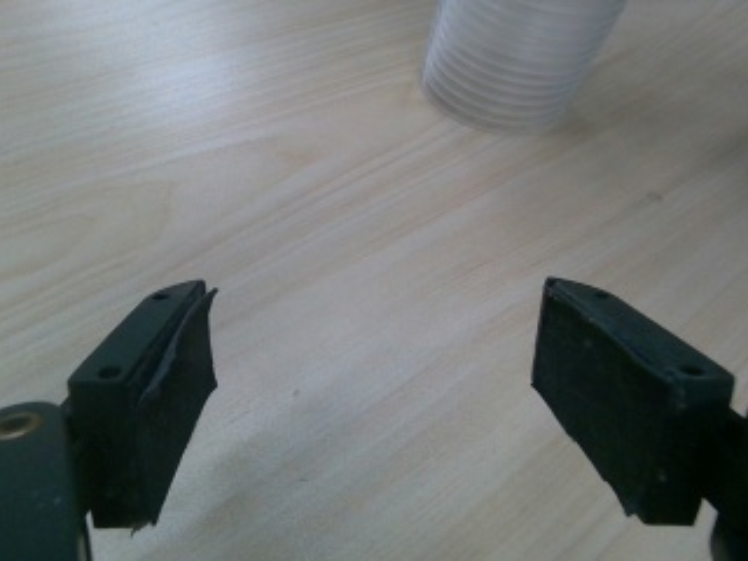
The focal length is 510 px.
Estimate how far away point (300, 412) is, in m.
0.15
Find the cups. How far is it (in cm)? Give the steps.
Location: (520, 57)
Endpoints: (424, 66), (587, 66)
Apparent span = 587 − 424 = 163 px
Physical span ≈ 6.8 cm
Depth = focal length × physical span / apparent span = 510 × 6.8 / 163 = 21.3 cm
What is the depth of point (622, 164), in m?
0.22
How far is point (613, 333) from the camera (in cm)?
7.8
